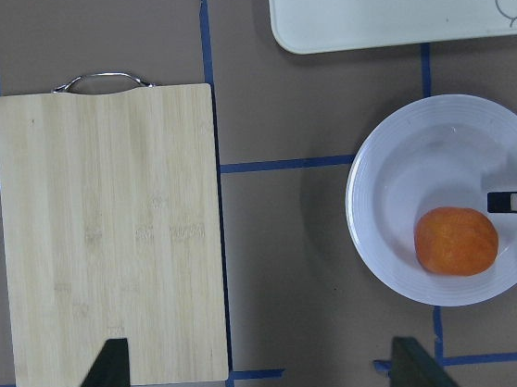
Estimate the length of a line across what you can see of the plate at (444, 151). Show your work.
Physical span ≈ 21.7 cm
Opposite edges: (431, 97), (431, 304)
Apparent span = 304 - 97 = 207 px
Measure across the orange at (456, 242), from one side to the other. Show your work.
Physical span ≈ 6.6 cm
Opposite edges: (456, 207), (456, 274)
Apparent span = 274 - 207 = 67 px
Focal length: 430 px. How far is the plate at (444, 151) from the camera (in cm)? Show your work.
Distance = focal length · physical span / apparent span = 430 · 21.7 / 207 = 45.1 cm
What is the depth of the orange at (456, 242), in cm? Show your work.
Distance = focal length · physical span / apparent span = 430 · 6.6 / 67 = 42.4 cm
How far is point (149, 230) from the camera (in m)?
0.478
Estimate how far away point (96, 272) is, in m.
0.481
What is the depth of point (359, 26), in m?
0.470
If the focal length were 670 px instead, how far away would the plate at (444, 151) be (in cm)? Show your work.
Distance = focal length · physical span / apparent span = 670 · 21.7 / 207 = 70.2 cm
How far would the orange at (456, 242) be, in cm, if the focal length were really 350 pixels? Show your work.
Distance = focal length · physical span / apparent span = 350 · 6.6 / 67 = 34.5 cm
